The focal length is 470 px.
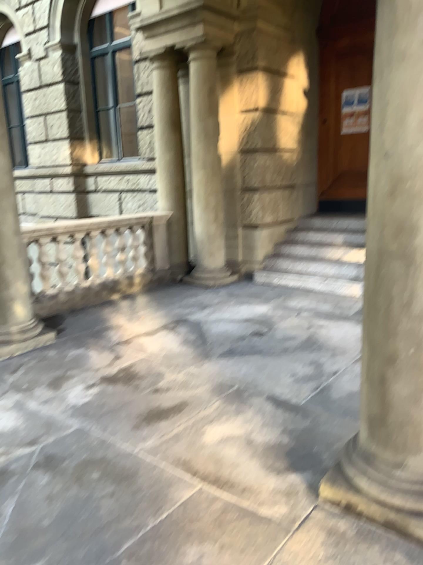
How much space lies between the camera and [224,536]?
6.28ft

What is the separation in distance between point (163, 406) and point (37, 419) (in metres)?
0.79

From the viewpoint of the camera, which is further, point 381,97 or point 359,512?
point 359,512

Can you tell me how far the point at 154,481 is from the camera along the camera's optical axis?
7.52 ft

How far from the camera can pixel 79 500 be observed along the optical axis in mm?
2166

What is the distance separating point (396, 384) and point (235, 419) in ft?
3.99

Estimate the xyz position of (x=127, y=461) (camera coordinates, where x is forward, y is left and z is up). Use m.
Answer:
(2.46, 0.44, -0.97)

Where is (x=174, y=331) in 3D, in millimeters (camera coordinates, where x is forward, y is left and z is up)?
(4473, 350, -524)

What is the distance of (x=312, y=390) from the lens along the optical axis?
3172 mm

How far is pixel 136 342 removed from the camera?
4.22 metres

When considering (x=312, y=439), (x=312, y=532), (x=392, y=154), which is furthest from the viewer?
(x=312, y=439)

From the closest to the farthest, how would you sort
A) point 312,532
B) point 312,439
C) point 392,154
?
point 392,154, point 312,532, point 312,439

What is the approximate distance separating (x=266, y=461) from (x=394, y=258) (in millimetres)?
1269

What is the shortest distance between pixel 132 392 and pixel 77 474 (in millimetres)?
906

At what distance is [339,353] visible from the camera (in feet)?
12.5

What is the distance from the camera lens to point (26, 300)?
4266 mm

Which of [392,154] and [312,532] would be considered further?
[312,532]

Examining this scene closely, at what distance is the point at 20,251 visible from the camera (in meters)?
4.19

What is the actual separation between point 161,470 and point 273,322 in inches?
94.7

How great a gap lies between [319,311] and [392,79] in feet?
10.9

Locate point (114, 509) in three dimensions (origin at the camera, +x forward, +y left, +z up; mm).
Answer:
(2102, 432, -1050)

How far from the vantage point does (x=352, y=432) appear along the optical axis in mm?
2635

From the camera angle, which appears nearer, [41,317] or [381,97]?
[381,97]
